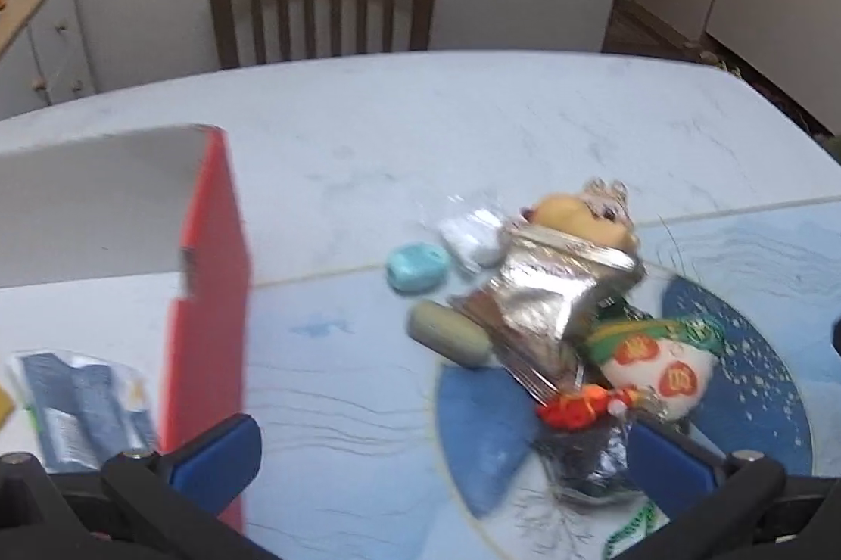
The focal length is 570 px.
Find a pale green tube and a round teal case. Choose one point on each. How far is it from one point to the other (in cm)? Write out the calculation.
Pale green tube: at (449, 345), depth ≈ 31.3 cm
Round teal case: at (417, 267), depth ≈ 34.1 cm
Offset in the image plane ≈ 4.8 cm
Depth offset = 34.1 - 31.3 = 2.8 cm
Straight-line distance = sqrt(offset in the image plane^2 + depth offset^2) = sqrt(4.8^2 + 2.8^2) = 5.6 cm
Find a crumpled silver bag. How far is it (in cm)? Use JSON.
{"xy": [551, 288], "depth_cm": 30.5}
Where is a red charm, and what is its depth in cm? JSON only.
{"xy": [577, 409], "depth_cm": 27.5}
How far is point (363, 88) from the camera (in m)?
0.52
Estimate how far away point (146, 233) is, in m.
0.31
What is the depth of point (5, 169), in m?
0.26
